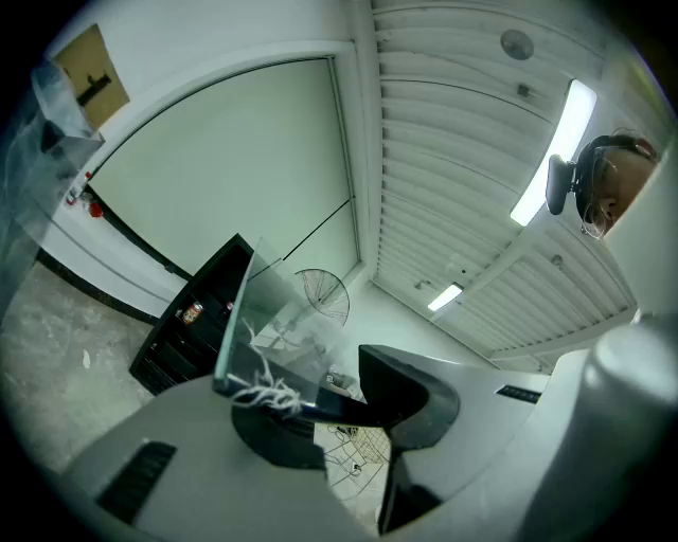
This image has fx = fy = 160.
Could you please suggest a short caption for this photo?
Fisheye gripper view of a white-walled room

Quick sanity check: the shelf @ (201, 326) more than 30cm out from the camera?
Yes.

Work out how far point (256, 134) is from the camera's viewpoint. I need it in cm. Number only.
91

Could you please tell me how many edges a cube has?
A cube has twelve edges.

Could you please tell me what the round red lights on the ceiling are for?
The ceiling lights are long and white, not round and red.

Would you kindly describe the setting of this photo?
It is an indoor room with pale walls, a ridged white ceiling and a grey floor.

